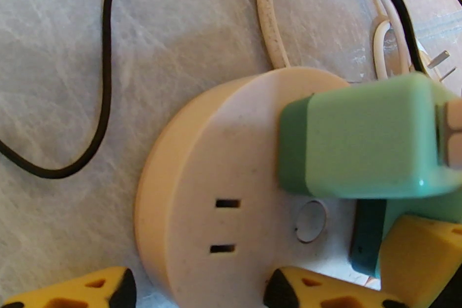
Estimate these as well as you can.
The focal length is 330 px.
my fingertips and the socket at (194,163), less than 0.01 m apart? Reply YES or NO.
NO.
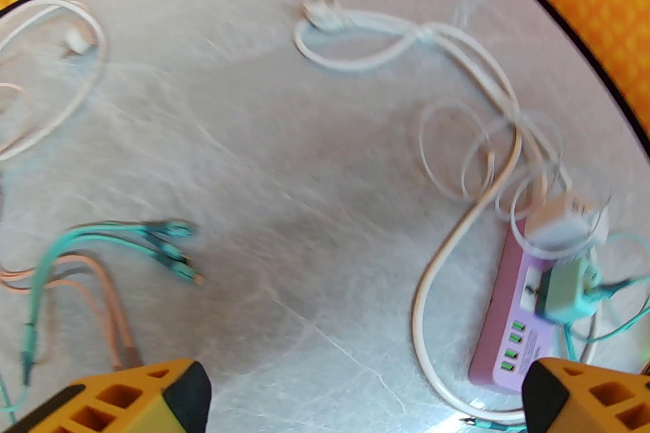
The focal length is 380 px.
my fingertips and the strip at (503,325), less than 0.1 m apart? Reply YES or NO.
NO.
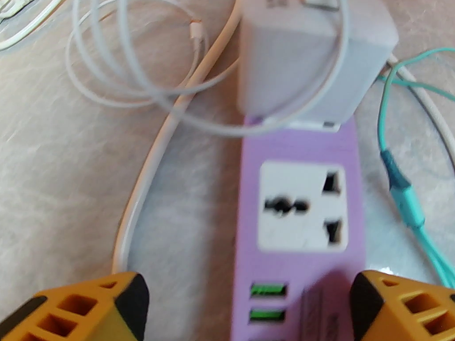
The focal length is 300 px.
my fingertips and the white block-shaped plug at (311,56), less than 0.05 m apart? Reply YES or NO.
NO.
